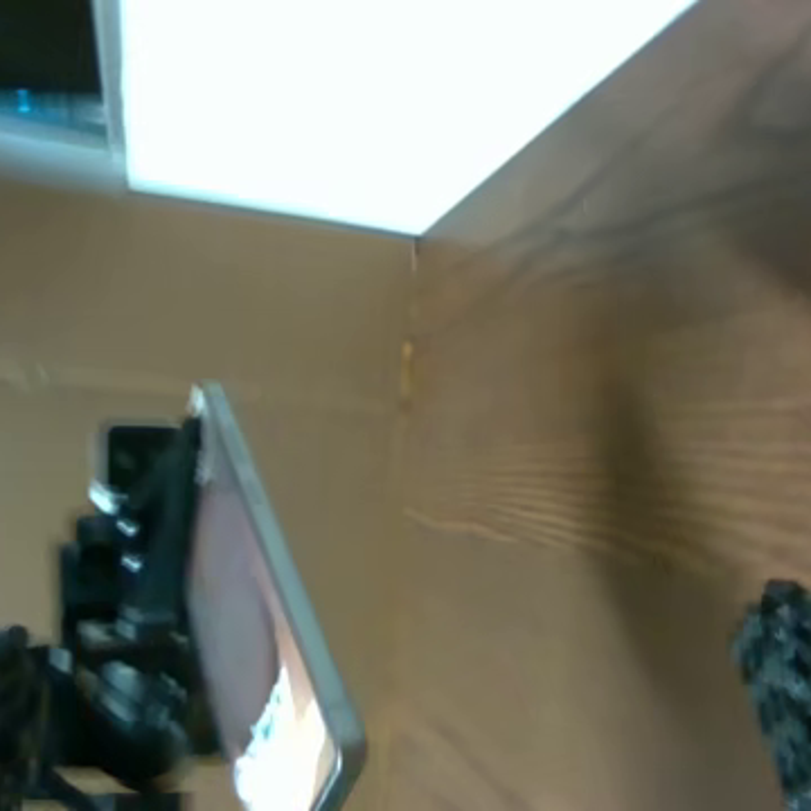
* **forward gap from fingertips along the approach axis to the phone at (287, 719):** 6.9 centimetres.
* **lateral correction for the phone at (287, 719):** Left.
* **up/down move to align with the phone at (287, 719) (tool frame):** 8.5 centimetres down.
